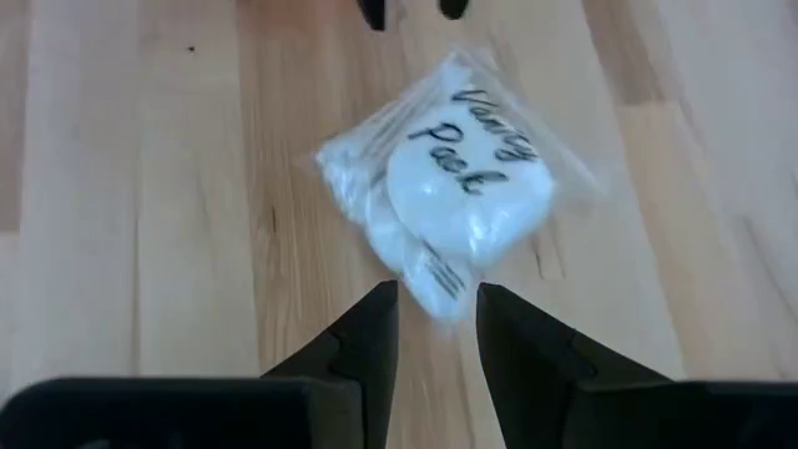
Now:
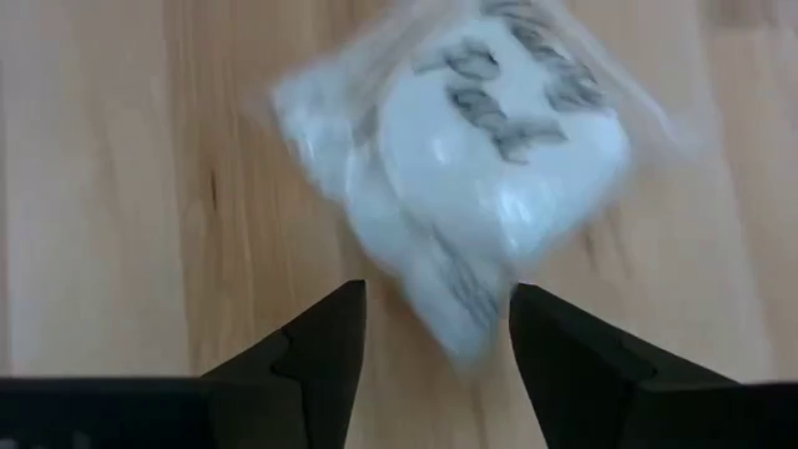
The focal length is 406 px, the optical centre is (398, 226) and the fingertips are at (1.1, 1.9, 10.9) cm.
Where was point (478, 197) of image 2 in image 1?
[451, 218]
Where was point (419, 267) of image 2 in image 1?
[414, 264]
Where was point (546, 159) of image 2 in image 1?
[496, 191]
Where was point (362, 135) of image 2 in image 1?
[375, 179]
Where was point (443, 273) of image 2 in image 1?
[430, 267]
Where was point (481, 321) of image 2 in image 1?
[455, 296]
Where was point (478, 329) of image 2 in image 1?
[453, 301]
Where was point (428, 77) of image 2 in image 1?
[416, 141]
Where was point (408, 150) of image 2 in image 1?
[406, 189]
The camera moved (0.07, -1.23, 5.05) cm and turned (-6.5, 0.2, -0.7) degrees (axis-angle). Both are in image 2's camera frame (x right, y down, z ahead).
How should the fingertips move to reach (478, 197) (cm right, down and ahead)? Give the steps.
Match in image 1: (451, 218)
Lens distortion: small
Without the rotation = (451, 218) rotated by (6.5, -0.2, 0.7) degrees = (450, 172)
Shift in x = 450 - 478 = -28 px
Pixels from centre = 450 - 398 = 52 px
Depth = (focal length * move right - pixels from centre * move ahead) / shift = (406 * 0.07 - 52 * 5.05) / (-28) = (28.42 - 262.6) / (-28) = -234.18 / (-28) = 8.4 cm
Right of the camera = (x - centre x) * depth / focal length = (478 - 398) * 8.4 / 406 = 1.7 cm
Down from the camera = (y - centre y) * depth / focal length = (197 - 226) * 8.4 / 406 = -0.6 cm
Offset = (right, down, depth) - fingertips = (1.7, -0.6, 8.4) - (1.1, 1.9, 10.9) = (0.6, -2.5, -2.5) cm
Would the fingertips close on that exact spot? no
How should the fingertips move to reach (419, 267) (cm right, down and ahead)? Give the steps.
Match in image 1: (414, 264)
Lens distortion: small
Without the rotation = (414, 264) rotated by (6.5, -0.2, 0.7) degrees = (412, 218)
Shift in y = 218 - 267 = -49 px
Pixels from centre = 218 - 226 = -8 px
Depth = (focal length * move down - pixels from centre * move ahead) / shift = (406 * (-1.23) - (-8) * 5.05) / (-49) = (-499.38 - (-40.4)) / (-49) = -458.98 / (-49) = 9.4 cm
Right of the camera = (x - centre x) * depth / focal length = (419 - 398) * 9.4 / 406 = 0.5 cm
Down from the camera = (y - centre y) * depth / focal length = (267 - 226) * 9.4 / 406 = 0.9 cm
Offset = (right, down, depth) - fingertips = (0.5, 0.9, 9.4) - (1.1, 1.9, 10.9) = (-0.6, -1.0, -1.5) cm
Would the fingertips close on that exact spot? maybe
